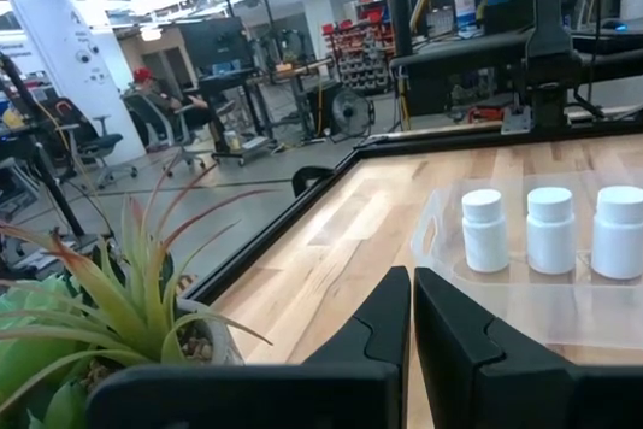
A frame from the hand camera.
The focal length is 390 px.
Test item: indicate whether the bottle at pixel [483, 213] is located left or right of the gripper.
From what I can see, right.
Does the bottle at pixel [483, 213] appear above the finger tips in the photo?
Yes.
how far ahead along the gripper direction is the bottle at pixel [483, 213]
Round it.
I'd say 23 centimetres.
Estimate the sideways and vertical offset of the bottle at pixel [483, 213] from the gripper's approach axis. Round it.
Move 9 centimetres right and 6 centimetres down.
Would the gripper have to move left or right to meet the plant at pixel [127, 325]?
Left, that's it.
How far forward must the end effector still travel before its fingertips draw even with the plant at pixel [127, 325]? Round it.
Approx. 2 centimetres.
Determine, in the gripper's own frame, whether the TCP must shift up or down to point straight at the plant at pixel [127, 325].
Go down.
